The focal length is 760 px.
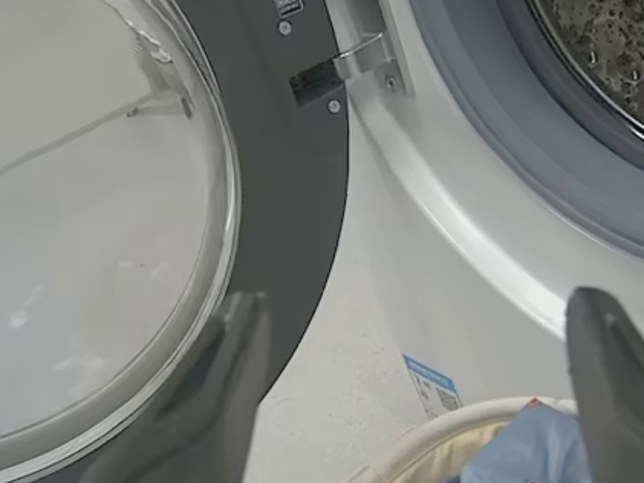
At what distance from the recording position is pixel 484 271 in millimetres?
485

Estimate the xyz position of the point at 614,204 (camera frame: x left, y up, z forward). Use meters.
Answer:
(-0.156, 0.020, 0.389)

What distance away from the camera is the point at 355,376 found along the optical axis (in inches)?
34.92

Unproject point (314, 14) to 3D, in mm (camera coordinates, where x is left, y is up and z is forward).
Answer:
(5, 131, 431)

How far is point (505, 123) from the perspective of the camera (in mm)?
415

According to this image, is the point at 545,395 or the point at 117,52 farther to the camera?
the point at 545,395

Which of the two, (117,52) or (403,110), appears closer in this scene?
(117,52)

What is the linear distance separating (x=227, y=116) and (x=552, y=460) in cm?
26.3

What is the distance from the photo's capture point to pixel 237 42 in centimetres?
41.0

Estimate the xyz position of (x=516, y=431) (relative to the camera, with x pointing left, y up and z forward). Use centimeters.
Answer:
(-11.1, -11.0, 42.8)

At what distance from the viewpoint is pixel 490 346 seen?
532 millimetres

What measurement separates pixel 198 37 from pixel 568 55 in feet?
0.700

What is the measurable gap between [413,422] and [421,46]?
1.531 feet

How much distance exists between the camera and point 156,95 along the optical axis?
398 millimetres

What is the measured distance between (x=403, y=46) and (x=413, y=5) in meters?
0.036

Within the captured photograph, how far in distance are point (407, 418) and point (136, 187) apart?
1.581ft

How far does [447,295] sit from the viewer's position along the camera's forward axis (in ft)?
1.787

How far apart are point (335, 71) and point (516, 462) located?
249 mm

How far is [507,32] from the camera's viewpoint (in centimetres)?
42.2

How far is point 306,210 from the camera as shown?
465 mm
